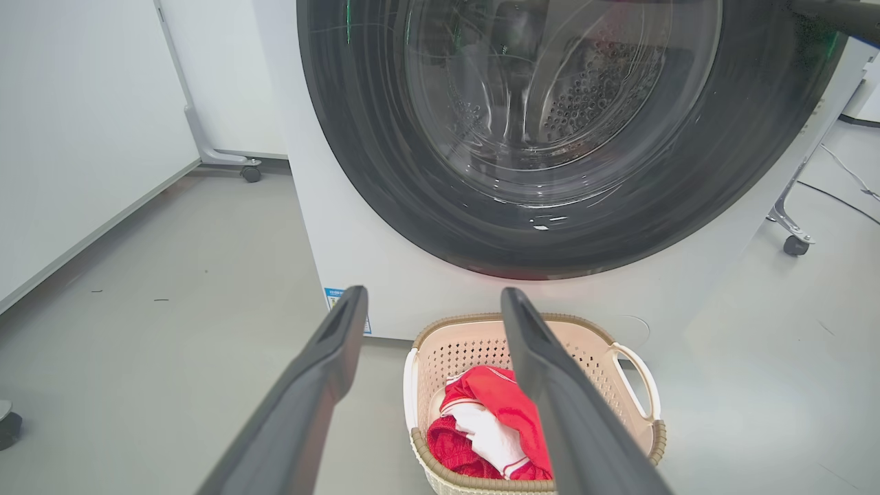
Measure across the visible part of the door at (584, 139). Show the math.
True size: about 44.3 cm
Edges: (327, 139), (791, 139)
Size in the image = 791 - 327 = 464 px
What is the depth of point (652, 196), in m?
0.354
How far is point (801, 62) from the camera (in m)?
0.254
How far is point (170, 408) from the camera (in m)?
0.508
